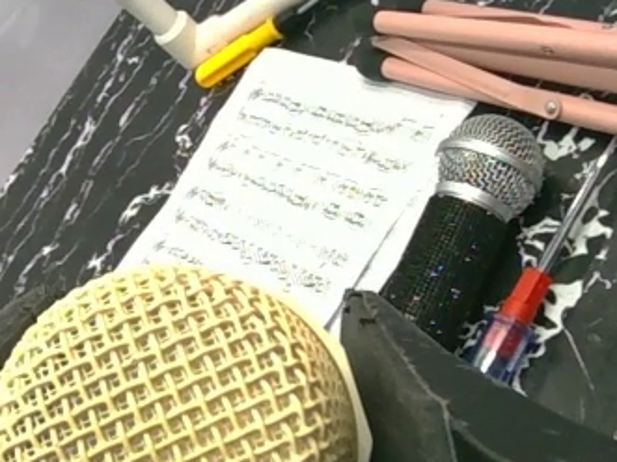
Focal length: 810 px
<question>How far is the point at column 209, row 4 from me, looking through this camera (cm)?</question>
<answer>About 72.6 cm.</answer>
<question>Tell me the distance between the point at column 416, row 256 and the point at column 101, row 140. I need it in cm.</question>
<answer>About 42.3 cm.</answer>
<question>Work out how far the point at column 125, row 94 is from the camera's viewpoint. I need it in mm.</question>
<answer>About 742 mm.</answer>
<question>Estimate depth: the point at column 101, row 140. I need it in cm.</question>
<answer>About 72.0 cm.</answer>
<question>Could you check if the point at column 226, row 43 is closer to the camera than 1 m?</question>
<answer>Yep.</answer>
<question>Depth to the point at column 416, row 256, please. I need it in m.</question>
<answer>About 0.384 m.</answer>
